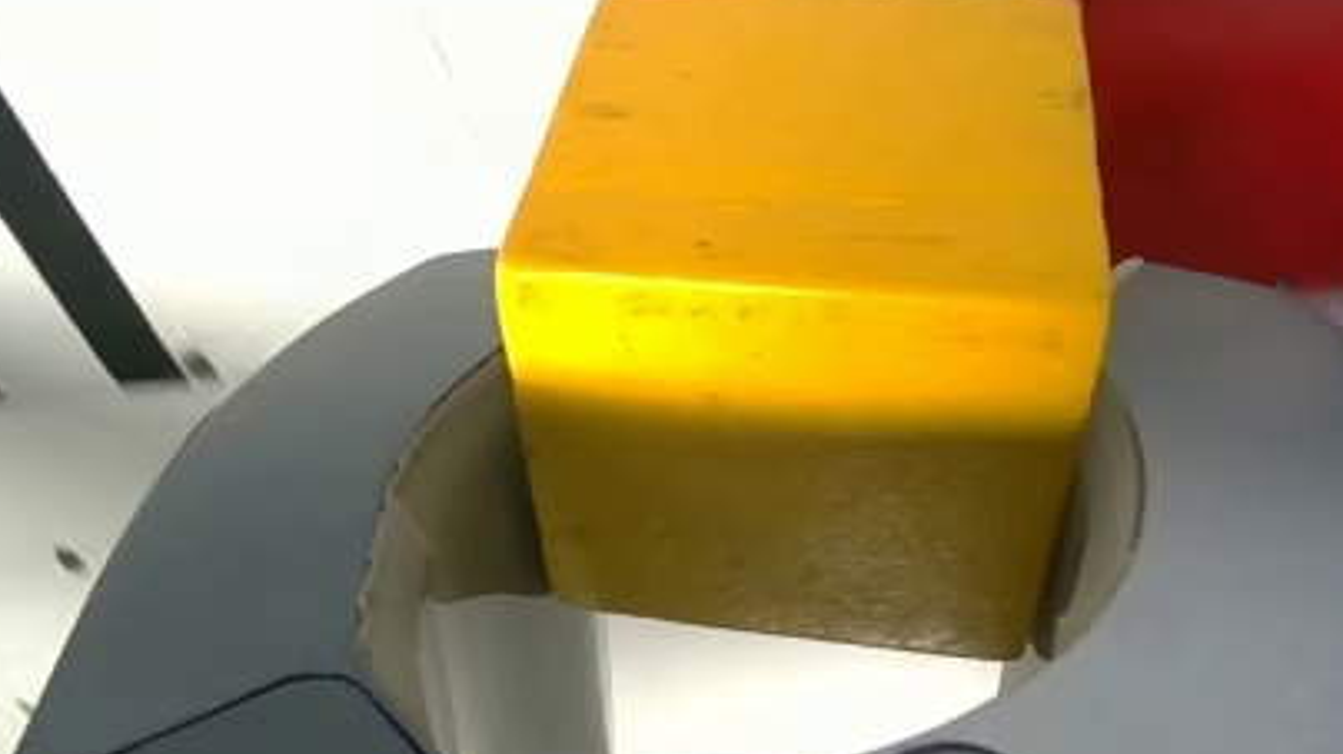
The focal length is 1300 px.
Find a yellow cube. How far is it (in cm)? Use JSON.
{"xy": [802, 270], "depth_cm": 8.5}
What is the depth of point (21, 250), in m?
0.283
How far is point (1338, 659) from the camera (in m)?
0.065
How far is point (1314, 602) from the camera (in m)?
0.068
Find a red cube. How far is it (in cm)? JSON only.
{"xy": [1261, 48], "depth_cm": 15.8}
